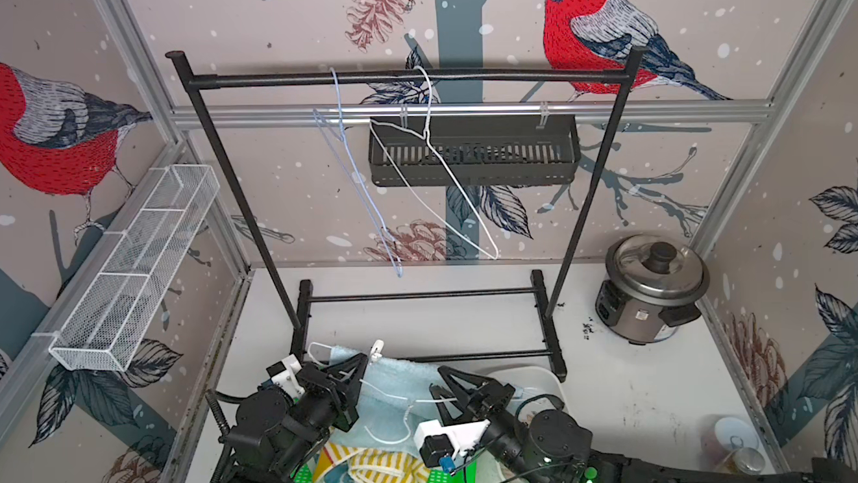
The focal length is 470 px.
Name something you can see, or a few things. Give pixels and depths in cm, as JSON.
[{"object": "yellow striped towel", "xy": [389, 476], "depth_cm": 81.9}, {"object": "white wire mesh shelf", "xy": [102, 328], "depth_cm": 71.7}, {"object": "silver rice cooker", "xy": [655, 283], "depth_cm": 94.5}, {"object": "black clothes rack", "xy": [403, 63], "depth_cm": 91.2}]
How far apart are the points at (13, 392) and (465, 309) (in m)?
0.811
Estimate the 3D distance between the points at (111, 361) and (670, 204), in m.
1.182
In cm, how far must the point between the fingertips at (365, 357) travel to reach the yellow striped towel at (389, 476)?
23.6
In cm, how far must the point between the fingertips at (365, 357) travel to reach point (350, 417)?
9.7
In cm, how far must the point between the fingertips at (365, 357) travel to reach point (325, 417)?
12.1
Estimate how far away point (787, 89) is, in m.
0.895
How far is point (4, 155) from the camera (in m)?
0.619
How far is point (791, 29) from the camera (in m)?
0.851
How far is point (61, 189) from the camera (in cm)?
71.6
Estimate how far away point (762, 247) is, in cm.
99.1
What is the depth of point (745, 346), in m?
1.063
